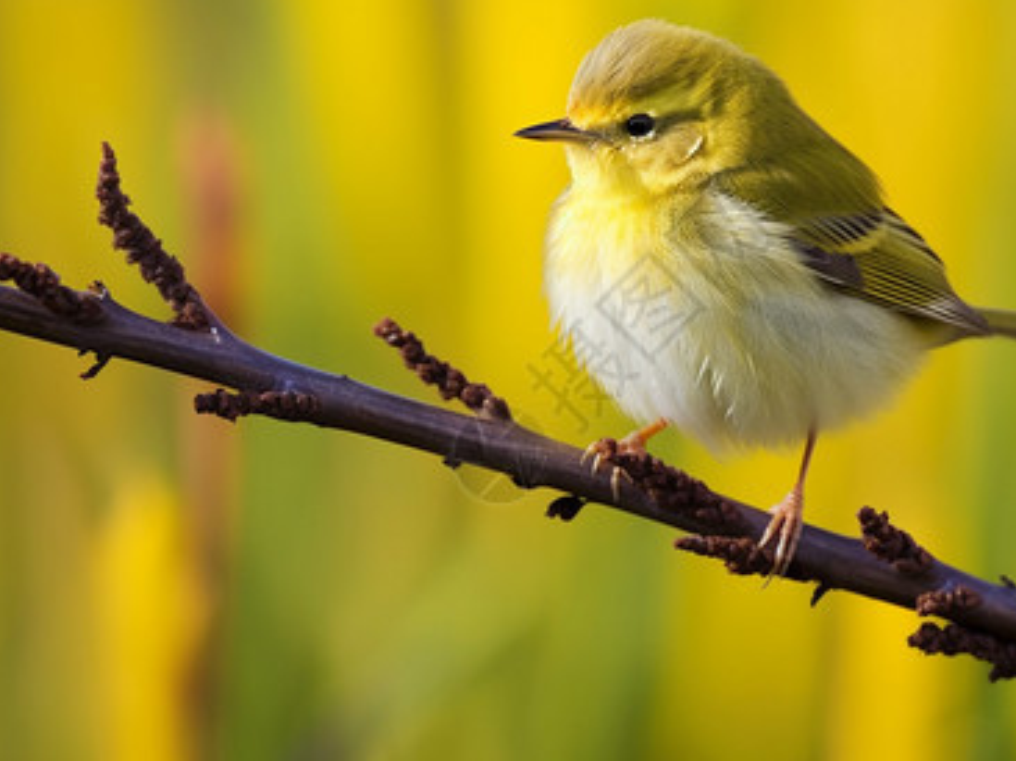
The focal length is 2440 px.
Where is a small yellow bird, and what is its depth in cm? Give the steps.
Location: (739, 259)
Edge pixels: (573, 87), (878, 404)
Size in the image = √((878 − 573)² + (404 − 87)²) = 440 px
True size ≈ 7.0 cm
Distance from the camera = focal length × true size ÷ size in the image = 2440 × 7.0 ÷ 440 = 38.8 cm
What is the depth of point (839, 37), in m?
0.45
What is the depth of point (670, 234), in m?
0.38
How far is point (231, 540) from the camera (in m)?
0.44
